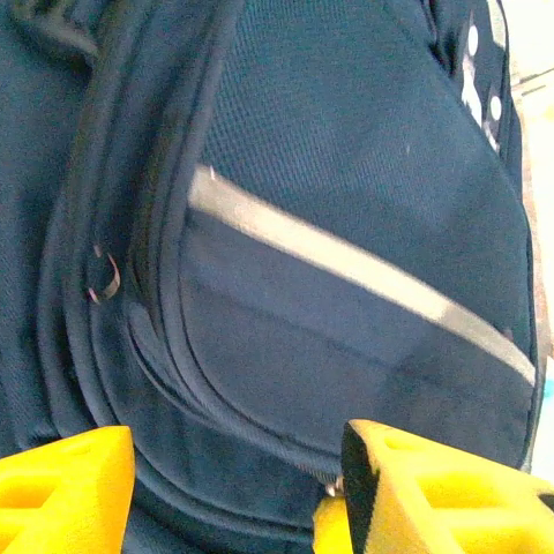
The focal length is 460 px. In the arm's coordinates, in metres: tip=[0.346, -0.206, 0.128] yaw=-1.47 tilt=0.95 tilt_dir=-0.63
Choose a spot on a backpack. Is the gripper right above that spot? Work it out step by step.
Backpack: pixel (225, 314)
Going straight down, the gripper lands at: (43, 413)
Error right in the picture ~ 0.016 m
Error up in the picture ~ 0.031 m
Picture right, in the arm's axes = (cos(yaw), sin(yaw)) = (cos(-1.47), sin(-1.47)) = (0.101, -0.995)
Picture up, in the arm's axes = (-sin(yaw), cos(yaw)) = (0.995, 0.101)
Move = error right * picture right + error up * picture up = 0.016 * (0.101, -0.995) + 0.031 * (0.995, 0.101) = (0.032, -0.013) m
Goal = tip + move = (0.346, -0.206) + (0.032, -0.013) = (0.378, -0.219) m
Distance to move = sqrt(0.032**2 + (-0.013)**2) = 0.035 m
Lined up (within 0.02 m)? 0.035 >= 0.02, so no
